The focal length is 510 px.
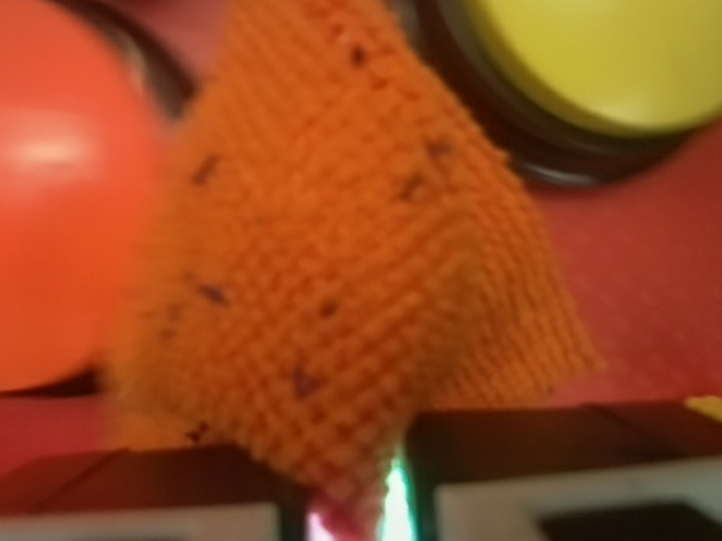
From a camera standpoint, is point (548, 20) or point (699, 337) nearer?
point (548, 20)

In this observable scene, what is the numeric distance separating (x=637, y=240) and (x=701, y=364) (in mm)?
41

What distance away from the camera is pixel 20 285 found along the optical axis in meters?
0.09

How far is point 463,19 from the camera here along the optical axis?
0.10 m

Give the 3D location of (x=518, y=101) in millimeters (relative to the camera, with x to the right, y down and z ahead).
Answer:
(31, -33, 101)

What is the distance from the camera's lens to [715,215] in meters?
0.13

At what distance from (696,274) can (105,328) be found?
0.14 meters

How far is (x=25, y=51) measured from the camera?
3.36 inches

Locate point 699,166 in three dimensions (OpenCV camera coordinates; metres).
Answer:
(0.089, -0.028, 0.131)

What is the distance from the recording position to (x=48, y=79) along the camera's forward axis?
0.282 ft

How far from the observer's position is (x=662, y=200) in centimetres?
13.0

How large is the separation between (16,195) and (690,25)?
129 mm

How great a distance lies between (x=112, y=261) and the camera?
8.9 centimetres

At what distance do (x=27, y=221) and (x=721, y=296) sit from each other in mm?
166

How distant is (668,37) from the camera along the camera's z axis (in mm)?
95

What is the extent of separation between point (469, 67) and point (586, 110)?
24mm

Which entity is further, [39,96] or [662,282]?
[662,282]

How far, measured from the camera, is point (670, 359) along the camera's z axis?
0.14m

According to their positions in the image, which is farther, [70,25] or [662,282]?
[662,282]

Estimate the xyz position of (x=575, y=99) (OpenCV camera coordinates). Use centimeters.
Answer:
(4.0, -3.2, 9.5)

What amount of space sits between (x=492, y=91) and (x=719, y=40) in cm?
4.6
